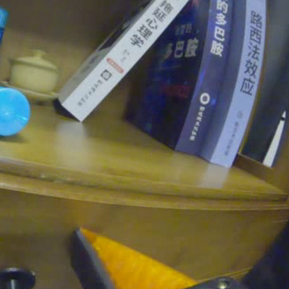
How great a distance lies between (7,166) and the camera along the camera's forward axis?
0.132m

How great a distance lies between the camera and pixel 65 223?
0.145 meters

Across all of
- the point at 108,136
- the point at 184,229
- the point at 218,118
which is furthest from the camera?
the point at 218,118

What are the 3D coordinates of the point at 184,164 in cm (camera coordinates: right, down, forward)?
(3.8, 2.1, 26.9)

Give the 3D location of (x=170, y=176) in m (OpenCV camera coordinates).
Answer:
(0.020, 0.025, 0.210)

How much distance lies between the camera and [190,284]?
0.105m

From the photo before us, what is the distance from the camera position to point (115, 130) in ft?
1.147

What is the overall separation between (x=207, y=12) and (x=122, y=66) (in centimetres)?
13.1

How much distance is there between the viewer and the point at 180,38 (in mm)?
363

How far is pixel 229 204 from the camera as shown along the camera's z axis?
220 mm

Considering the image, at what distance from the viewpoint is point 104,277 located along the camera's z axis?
108mm

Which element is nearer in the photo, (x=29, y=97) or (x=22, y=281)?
(x=22, y=281)

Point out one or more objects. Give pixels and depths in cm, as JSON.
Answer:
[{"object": "small lidded pot", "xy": [33, 71], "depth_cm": 33.4}]

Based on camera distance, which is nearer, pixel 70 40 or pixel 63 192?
pixel 63 192

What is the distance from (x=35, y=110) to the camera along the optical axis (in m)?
0.318

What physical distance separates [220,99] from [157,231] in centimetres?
20.1

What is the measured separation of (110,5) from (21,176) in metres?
0.448

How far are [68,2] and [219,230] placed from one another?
17.50 inches
